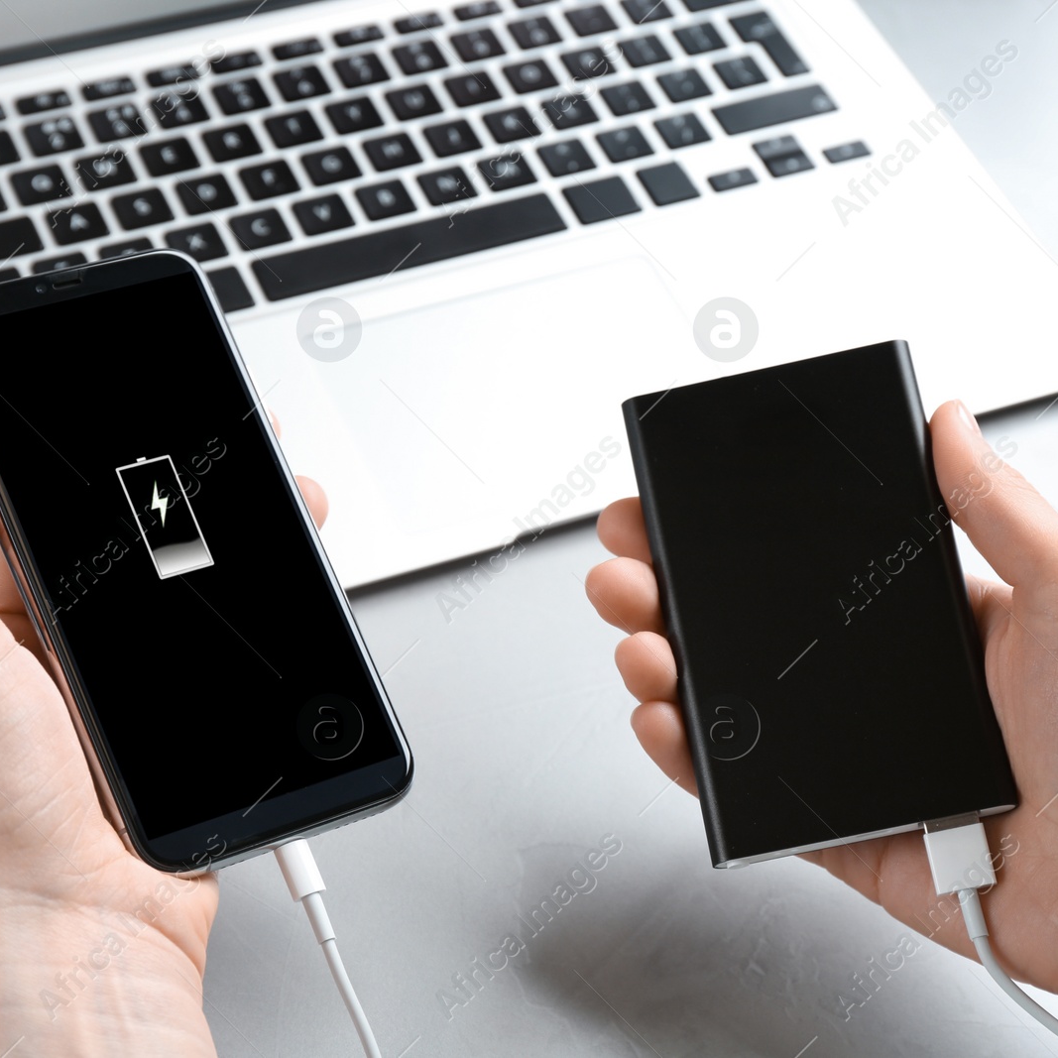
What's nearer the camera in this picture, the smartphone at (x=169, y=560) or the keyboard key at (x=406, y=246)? The smartphone is in front.
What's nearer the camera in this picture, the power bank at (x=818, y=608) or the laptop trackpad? The power bank is in front.
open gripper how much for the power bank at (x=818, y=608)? About 6.9 centimeters.
